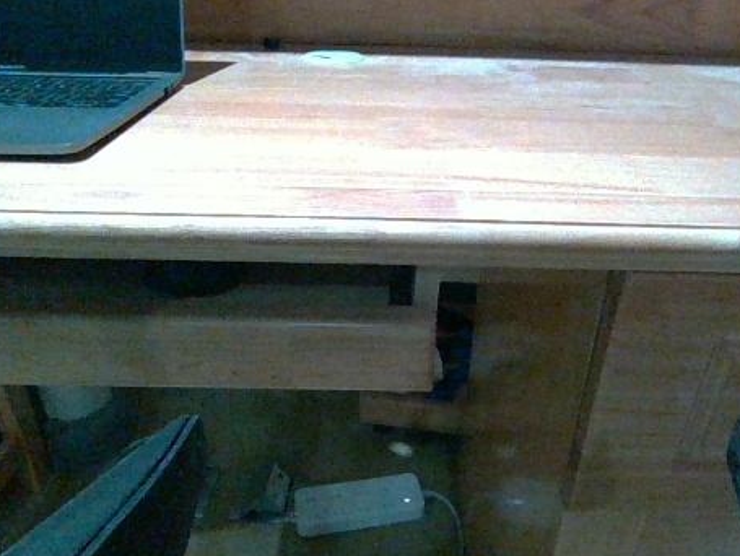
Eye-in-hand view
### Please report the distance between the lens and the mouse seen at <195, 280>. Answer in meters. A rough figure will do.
0.34

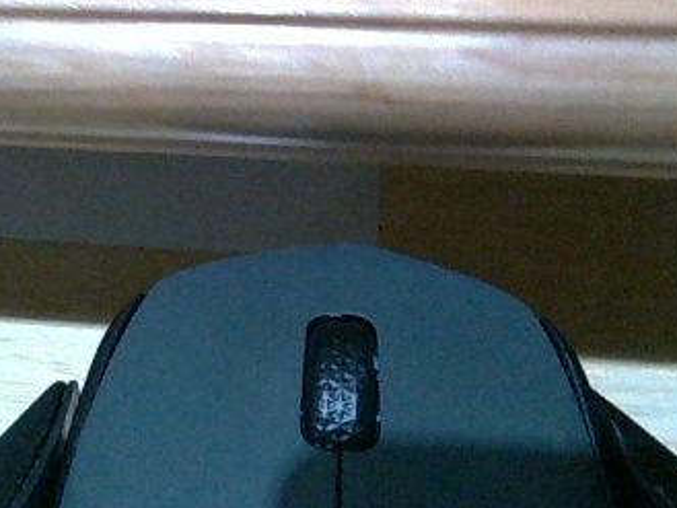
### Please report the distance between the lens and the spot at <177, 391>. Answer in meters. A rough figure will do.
0.09

